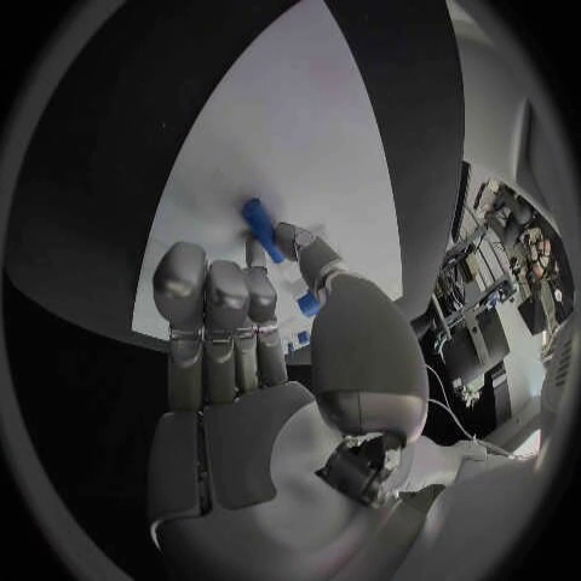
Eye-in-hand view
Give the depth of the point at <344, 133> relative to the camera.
8.2cm
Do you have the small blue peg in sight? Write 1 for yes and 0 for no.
1
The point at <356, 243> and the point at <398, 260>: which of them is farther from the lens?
the point at <398, 260>
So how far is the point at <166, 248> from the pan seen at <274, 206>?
not visible
